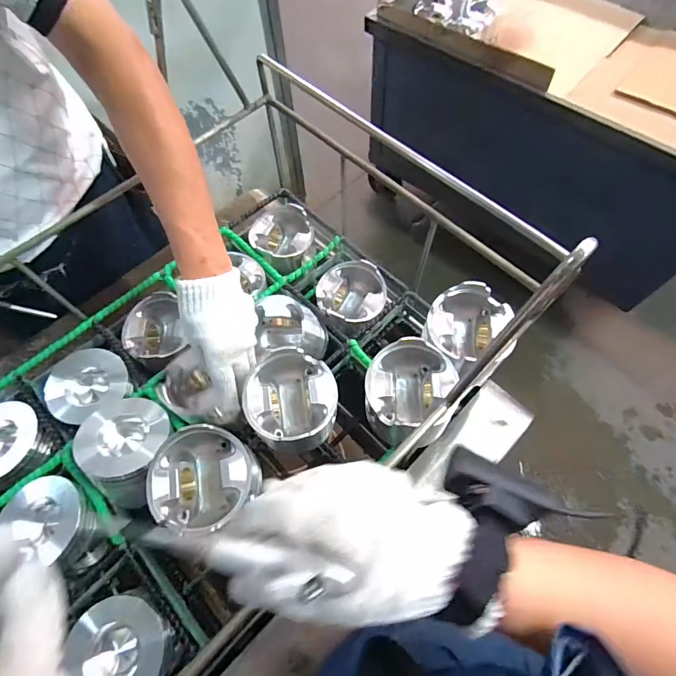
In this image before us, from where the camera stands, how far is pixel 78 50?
15.47 inches

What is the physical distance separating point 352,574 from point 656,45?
1791 millimetres

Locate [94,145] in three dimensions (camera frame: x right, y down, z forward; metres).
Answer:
(-0.371, -0.293, 0.614)

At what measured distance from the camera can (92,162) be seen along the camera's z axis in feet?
2.006

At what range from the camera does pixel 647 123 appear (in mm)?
1107

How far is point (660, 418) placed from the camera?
132.7 cm

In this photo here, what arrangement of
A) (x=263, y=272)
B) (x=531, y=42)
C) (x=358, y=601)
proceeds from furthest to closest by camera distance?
(x=531, y=42) → (x=263, y=272) → (x=358, y=601)

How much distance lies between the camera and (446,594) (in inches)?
8.83

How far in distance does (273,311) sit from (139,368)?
22.5 cm

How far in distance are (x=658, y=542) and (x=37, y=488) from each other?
1.529 m

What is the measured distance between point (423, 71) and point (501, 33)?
285 mm

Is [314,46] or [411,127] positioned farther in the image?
[314,46]

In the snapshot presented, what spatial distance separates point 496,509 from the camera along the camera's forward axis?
10.03 inches

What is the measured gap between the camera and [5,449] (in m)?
0.562

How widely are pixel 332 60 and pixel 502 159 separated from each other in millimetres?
1620

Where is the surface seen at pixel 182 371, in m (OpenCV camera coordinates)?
(-0.222, 0.048, 0.575)

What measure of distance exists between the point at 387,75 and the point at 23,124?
1.105 m

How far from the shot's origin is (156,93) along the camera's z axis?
40.5 cm

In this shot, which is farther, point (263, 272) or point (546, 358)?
point (546, 358)

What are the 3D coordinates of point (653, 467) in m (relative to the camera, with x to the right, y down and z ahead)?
(0.992, 0.408, 1.267)

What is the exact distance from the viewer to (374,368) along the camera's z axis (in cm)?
49.4

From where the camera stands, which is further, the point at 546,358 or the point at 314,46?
the point at 314,46

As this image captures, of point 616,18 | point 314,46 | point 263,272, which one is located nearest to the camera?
point 263,272
